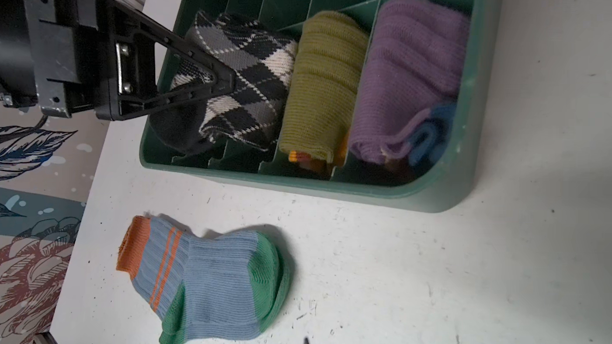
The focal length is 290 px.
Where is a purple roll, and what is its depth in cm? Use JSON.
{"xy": [408, 75], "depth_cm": 14.8}
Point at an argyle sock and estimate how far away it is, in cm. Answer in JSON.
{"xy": [263, 60], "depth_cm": 21.0}
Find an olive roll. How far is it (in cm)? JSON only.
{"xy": [322, 85], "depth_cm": 18.4}
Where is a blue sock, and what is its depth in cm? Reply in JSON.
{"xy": [217, 279], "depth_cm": 30.2}
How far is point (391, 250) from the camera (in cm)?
21.3
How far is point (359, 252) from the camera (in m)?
0.227
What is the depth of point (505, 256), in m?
0.172
